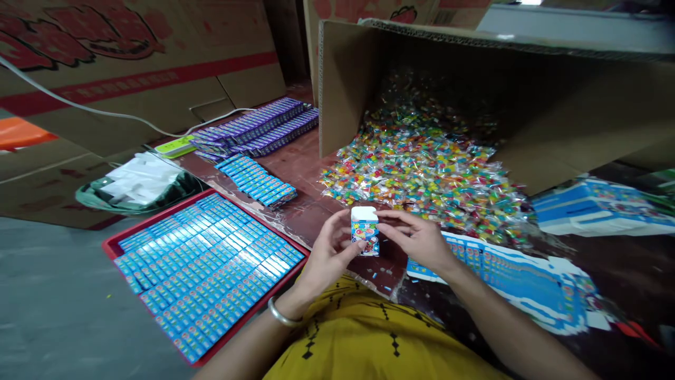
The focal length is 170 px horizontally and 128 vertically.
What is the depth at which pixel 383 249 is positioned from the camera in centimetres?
35.6

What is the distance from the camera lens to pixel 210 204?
0.69 m

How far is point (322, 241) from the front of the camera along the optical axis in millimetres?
264

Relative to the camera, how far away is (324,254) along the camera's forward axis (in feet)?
0.81

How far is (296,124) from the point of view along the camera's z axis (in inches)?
23.41

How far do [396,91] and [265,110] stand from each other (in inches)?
17.92

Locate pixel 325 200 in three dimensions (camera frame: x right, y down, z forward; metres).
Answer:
(-0.041, 0.043, 0.440)

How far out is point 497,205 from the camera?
400mm

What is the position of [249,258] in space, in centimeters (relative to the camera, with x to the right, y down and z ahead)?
(-28.2, 28.5, 50.8)

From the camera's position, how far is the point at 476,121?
1.674 ft

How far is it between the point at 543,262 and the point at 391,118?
1.998 ft

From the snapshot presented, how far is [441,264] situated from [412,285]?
147mm

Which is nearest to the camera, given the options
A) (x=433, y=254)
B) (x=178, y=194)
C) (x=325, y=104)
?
(x=433, y=254)

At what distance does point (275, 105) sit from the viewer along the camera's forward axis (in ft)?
1.91

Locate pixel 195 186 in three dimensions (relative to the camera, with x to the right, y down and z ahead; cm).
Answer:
(-78.1, -1.4, 88.7)

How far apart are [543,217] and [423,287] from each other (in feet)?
1.36

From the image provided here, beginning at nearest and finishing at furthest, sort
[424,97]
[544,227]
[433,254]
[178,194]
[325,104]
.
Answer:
1. [433,254]
2. [325,104]
3. [544,227]
4. [424,97]
5. [178,194]

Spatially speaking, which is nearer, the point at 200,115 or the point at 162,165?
the point at 200,115

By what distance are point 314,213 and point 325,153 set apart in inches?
8.78

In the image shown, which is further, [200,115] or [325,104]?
[200,115]

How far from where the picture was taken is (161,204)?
0.77 meters

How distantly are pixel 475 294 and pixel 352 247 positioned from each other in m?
0.17

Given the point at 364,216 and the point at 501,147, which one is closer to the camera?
the point at 364,216
